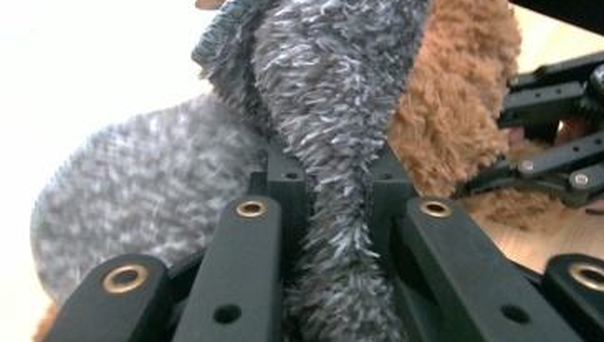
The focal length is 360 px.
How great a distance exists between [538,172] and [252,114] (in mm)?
159

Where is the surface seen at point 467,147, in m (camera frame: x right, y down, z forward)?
(0.086, -0.012, 0.186)

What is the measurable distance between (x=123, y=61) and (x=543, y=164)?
0.368m

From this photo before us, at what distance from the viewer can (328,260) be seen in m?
0.085

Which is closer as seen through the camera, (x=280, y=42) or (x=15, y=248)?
(x=280, y=42)

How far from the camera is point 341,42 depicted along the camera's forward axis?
0.093 metres

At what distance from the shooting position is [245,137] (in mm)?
111

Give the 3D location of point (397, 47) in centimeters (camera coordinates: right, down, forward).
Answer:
(2.7, -3.5, 9.9)

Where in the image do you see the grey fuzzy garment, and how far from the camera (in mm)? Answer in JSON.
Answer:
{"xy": [338, 128], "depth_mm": 89}

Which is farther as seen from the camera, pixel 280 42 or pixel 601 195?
pixel 601 195

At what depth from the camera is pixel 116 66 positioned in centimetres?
35.4

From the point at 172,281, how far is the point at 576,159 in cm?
19.9

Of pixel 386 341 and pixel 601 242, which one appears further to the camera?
pixel 601 242

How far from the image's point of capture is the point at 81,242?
4.06 inches

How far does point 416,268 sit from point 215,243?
0.041 meters

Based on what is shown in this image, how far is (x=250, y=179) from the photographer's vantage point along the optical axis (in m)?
0.100

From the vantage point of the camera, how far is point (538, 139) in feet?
0.758

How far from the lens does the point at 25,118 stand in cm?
31.1
